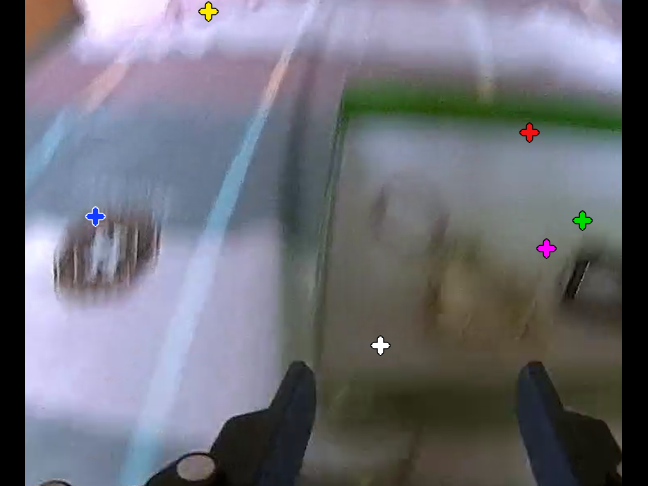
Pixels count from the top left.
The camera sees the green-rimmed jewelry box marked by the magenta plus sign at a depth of 308 mm.
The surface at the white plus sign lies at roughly 271 mm from the camera.
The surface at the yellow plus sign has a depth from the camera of 558 mm.
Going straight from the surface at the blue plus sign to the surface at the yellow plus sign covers 328 mm.
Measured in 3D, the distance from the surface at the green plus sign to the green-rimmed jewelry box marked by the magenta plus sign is 44 mm.
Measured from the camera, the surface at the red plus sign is 328 mm away.
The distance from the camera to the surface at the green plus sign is 323 mm.
